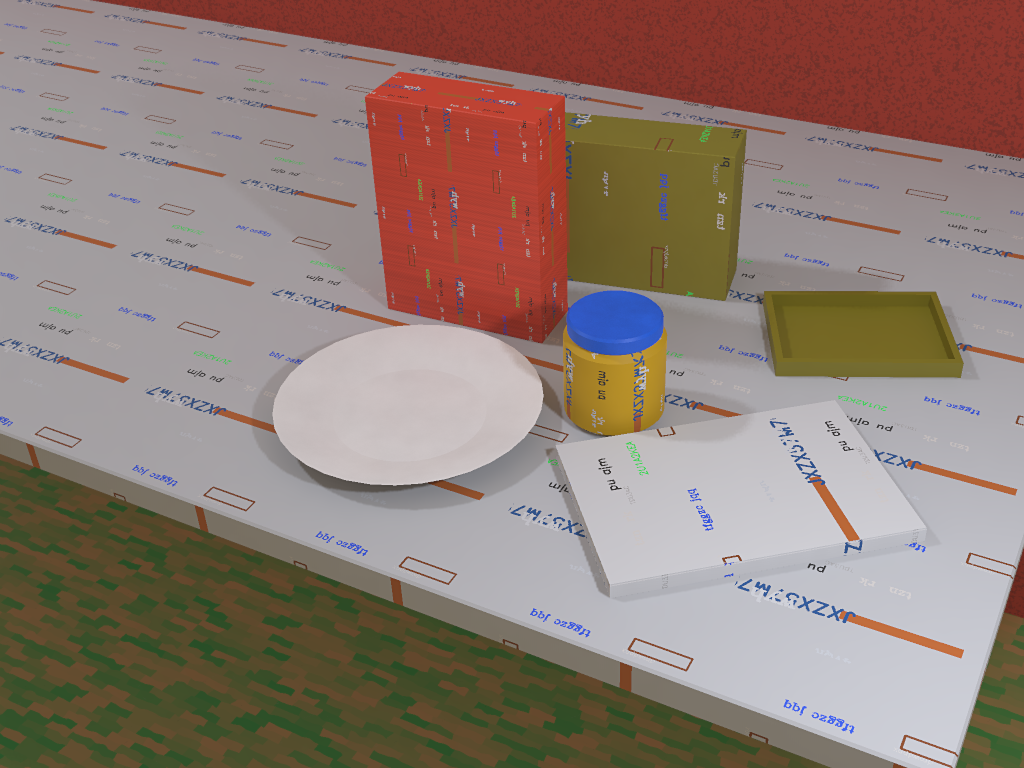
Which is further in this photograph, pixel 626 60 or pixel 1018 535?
pixel 626 60

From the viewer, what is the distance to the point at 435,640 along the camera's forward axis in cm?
179.3

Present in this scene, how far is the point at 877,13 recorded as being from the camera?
4.707 ft

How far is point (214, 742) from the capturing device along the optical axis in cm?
166.1

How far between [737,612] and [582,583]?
0.366 feet

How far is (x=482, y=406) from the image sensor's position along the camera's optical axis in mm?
1090

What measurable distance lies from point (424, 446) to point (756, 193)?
1.815 feet

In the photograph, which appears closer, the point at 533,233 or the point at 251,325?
the point at 533,233

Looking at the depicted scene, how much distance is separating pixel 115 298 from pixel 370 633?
723 millimetres

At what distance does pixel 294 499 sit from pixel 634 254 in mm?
420

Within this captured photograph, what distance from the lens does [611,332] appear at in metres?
1.01

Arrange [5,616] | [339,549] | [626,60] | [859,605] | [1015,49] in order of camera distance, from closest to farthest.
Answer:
[859,605]
[339,549]
[1015,49]
[626,60]
[5,616]

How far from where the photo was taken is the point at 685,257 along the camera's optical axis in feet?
3.96

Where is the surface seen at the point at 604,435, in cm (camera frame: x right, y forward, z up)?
(7.7, 105.5, -4.3)

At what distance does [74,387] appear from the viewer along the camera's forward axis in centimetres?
114.4

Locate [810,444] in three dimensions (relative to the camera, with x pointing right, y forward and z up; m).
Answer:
(0.238, 1.018, -0.048)

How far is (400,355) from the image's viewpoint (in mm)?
1149
